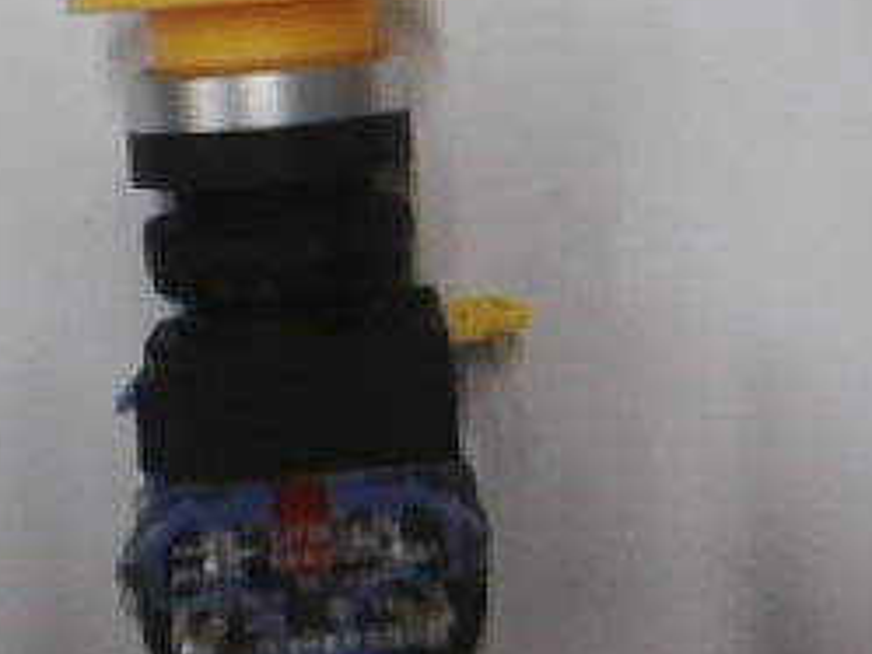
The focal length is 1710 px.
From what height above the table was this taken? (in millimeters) 178 mm
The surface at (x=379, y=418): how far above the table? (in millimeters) 29 mm
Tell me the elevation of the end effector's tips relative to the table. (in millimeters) 63 mm
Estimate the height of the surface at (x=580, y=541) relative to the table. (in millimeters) 0 mm
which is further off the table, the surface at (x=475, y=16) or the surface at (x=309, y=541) the surface at (x=309, y=541)
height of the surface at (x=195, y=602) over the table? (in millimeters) 32 mm
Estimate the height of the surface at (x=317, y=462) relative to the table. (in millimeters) 31 mm
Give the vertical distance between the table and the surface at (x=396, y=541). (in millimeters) 30 mm
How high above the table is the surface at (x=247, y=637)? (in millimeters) 32 mm
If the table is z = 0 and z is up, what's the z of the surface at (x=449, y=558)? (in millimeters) 30 mm
